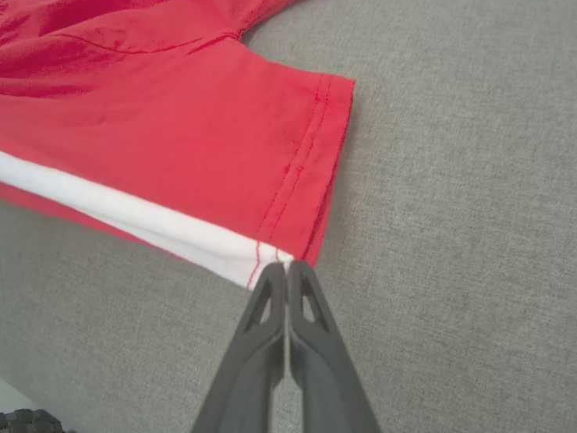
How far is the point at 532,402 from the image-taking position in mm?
141

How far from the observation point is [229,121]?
0.24 meters

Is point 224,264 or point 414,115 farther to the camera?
point 414,115

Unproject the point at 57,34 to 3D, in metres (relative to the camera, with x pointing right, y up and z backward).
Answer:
(-0.162, 0.127, -0.283)

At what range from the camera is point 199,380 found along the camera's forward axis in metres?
0.19

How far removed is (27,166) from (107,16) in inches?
6.83

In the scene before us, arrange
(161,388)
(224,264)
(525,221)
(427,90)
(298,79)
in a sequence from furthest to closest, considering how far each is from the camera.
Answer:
1. (298,79)
2. (427,90)
3. (161,388)
4. (525,221)
5. (224,264)

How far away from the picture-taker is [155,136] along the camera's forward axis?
0.24 meters

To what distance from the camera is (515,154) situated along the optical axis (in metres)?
0.18

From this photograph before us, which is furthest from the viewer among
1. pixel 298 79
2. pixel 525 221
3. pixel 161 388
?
pixel 298 79

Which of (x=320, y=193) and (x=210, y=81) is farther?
(x=210, y=81)

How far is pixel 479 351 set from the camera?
15.5 centimetres

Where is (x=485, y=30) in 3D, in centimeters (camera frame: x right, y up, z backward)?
(11.2, 10.5, -22.3)

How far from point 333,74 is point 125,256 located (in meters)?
0.17

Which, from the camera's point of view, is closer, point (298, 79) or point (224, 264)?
point (224, 264)

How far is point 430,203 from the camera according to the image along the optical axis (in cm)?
18.7

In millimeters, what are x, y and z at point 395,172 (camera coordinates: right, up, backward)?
(56, 23, -199)

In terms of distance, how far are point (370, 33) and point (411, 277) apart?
0.518 feet

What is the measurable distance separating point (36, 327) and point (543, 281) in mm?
286

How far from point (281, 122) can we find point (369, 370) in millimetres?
146

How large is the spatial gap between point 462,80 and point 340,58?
0.243 ft

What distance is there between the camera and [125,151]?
0.23 metres

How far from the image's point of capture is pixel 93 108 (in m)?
0.26
